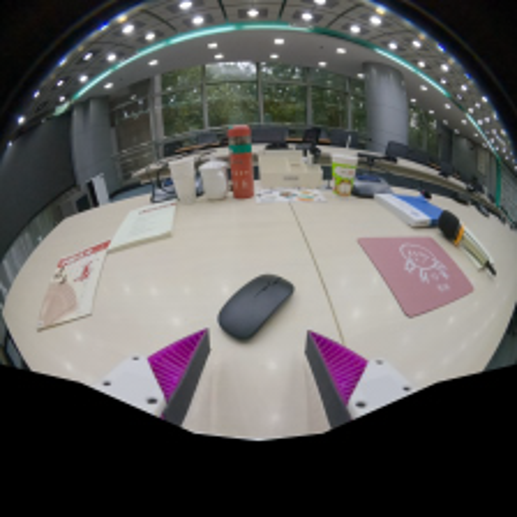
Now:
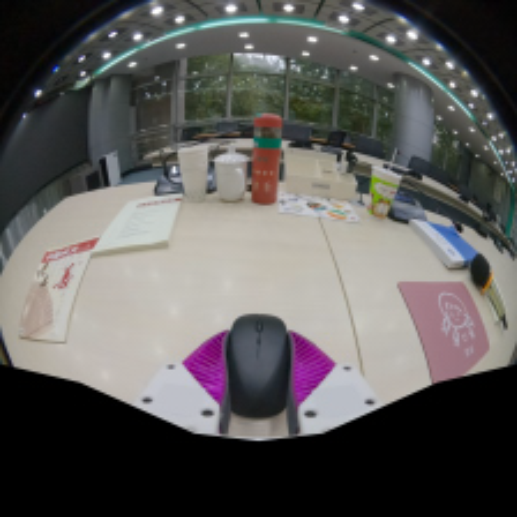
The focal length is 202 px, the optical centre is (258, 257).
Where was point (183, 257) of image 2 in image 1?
[184, 241]
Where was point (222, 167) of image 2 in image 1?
[207, 172]
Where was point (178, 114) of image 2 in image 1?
[158, 130]
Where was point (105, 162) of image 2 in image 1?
[92, 185]
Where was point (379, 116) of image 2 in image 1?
[354, 107]
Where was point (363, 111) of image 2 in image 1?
[338, 105]
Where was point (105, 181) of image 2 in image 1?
[94, 203]
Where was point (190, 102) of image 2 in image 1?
[167, 117]
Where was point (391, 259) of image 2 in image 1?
[352, 224]
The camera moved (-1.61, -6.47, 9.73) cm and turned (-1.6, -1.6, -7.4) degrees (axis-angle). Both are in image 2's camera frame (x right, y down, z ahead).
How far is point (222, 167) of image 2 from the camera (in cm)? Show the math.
Match in image 1: (207, 172)
Lens distortion: too large to triangulate
Depth ≈ 43.1 cm
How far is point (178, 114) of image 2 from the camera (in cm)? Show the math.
Match in image 1: (158, 130)
Lens distortion: too large to triangulate
Depth ≈ 379.9 cm
